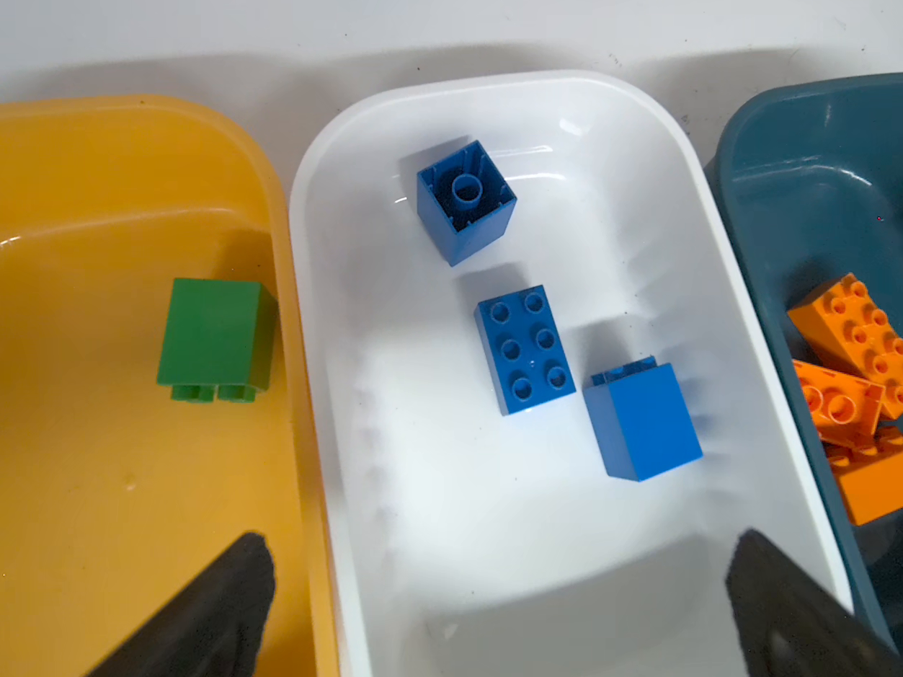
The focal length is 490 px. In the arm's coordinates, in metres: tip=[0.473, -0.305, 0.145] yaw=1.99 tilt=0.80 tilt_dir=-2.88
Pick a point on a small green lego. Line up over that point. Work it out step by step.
Small green lego: at (223, 314)
Where the gripper would land: (445, 497)
Error right in the picture ≈ -0.091 m
Error up in the picture ≈ 0.064 m
Picture right, in the arm's axes = (cos(yaw), sin(yaw)) = (cos(1.99), sin(1.99)) = (-0.407, 0.913)
Picture up, in the arm's axes = (-sin(yaw), cos(yaw)) = (-0.913, -0.407)
Move = error right × picture right + error up × picture up = -0.091 × (-0.407, 0.913) + 0.064 × (-0.913, -0.407) = (-0.021, -0.109) m
Target = tip + move = (0.473, -0.305) + (-0.021, -0.109) = (0.452, -0.414) m
Length of the move = √((-0.021)² + (-0.109)²) = 0.111 m
Lined up before moving (within 0.02 m)? 0.111 ≥ 0.02, so no
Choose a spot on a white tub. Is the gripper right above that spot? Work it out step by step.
White tub: at (531, 594)
Where the gripper would land: (445, 497)
Error right in the picture ≈ 0.037 m
Error up in the picture ≈ -0.036 m
Picture right, in the arm's axes = (cos(yaw), sin(yaw)) = (cos(1.99), sin(1.99)) = (-0.407, 0.913)
Picture up, in the arm's axes = (-sin(yaw), cos(yaw)) = (-0.913, -0.407)
Move = error right × picture right + error up × picture up = 0.037 × (-0.407, 0.913) + (-0.036) × (-0.913, -0.407) = (0.018, 0.048) m
Target = tip + move = (0.473, -0.305) + (0.018, 0.048) = (0.491, -0.257) m
Length of the move = √(0.018² + 0.048²) = 0.051 m
Lined up (within 0.02 m)? 0.051 ≥ 0.02, so no
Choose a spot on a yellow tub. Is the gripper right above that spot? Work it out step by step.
Yellow tub: at (27, 497)
Where the gripper would land: (445, 497)
Error right in the picture ≈ -0.162 m
Error up in the picture ≈ 0.002 m
Picture right, in the arm's axes = (cos(yaw), sin(yaw)) = (cos(1.99), sin(1.99)) = (-0.407, 0.913)
Picture up, in the arm's axes = (-sin(yaw), cos(yaw)) = (-0.913, -0.407)
Move = error right × picture right + error up × picture up = -0.162 × (-0.407, 0.913) + 0.002 × (-0.913, -0.407) = (0.064, -0.149) m
Target = tip + move = (0.473, -0.305) + (0.064, -0.149) = (0.537, -0.454) m
Length of the move = √(0.064² + (-0.149)²) = 0.162 m
Lined up (within 0.02 m)? 0.162 ≥ 0.02, so no
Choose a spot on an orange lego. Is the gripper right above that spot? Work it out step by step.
Orange lego: at (843, 326)
Where the gripper would land: (445, 497)
Error right in the picture ≈ 0.195 m
Error up in the picture ≈ 0.072 m
Picture right, in the arm's axes = (cos(yaw), sin(yaw)) = (cos(1.99), sin(1.99)) = (-0.407, 0.913)
Picture up, in the arm's axes = (-sin(yaw), cos(yaw)) = (-0.913, -0.407)
Move = error right × picture right + error up × picture up = 0.195 × (-0.407, 0.913) + 0.072 × (-0.913, -0.407) = (-0.145, 0.149) m
Target = tip + move = (0.473, -0.305) + (-0.145, 0.149) = (0.328, -0.156) m
Length of the move = √((-0.145)² + 0.149²) = 0.208 m
Lined up (within 0.02 m)? 0.208 ≥ 0.02, so no
